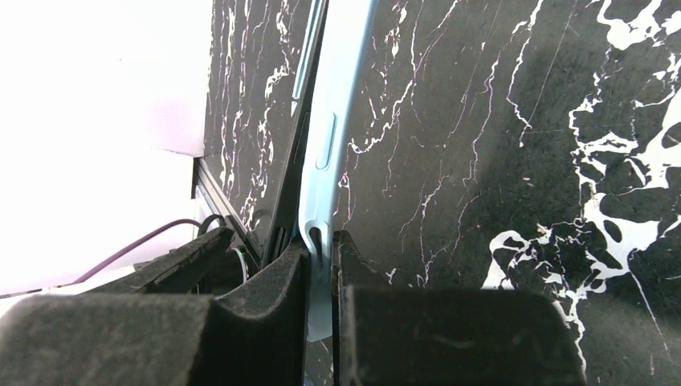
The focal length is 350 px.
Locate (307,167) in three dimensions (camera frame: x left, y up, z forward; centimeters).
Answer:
(1.1, 0.9, 10.8)

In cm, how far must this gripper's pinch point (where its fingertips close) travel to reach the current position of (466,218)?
10.0

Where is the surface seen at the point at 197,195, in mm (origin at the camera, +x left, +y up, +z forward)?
(299, 2, 722)

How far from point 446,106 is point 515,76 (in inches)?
1.69

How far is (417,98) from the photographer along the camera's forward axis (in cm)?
22.9

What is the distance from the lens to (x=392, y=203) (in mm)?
256

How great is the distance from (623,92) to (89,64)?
647 mm

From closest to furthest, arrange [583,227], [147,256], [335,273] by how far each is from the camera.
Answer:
[335,273] → [583,227] → [147,256]

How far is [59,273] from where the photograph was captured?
2.103ft

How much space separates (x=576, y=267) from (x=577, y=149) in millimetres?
55

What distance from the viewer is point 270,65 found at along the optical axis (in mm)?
399

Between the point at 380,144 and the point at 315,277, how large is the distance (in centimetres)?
15.9

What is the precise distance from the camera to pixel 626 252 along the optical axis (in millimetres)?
144

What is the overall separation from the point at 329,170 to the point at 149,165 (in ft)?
2.093

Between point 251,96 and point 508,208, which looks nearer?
point 508,208

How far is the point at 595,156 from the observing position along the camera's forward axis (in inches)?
5.94

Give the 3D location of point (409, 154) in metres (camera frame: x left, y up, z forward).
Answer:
(-0.047, 0.029, 0.239)

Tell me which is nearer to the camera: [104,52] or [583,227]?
[583,227]

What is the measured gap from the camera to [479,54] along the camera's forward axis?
0.628 feet

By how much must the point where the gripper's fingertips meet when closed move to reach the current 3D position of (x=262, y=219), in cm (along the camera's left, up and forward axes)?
(9.5, -1.2, 30.6)

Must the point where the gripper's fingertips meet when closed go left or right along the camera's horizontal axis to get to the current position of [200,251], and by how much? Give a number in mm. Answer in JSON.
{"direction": "left", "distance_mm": 51}

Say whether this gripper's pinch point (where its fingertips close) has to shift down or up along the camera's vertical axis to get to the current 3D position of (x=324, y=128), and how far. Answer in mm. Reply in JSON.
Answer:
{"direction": "up", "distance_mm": 38}

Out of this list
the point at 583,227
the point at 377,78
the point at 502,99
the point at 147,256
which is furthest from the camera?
the point at 147,256

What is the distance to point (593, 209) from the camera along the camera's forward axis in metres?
0.153

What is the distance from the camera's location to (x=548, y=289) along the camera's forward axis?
0.172 meters

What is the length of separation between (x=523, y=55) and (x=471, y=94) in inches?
1.28

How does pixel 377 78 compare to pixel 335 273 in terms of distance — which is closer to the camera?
pixel 335 273
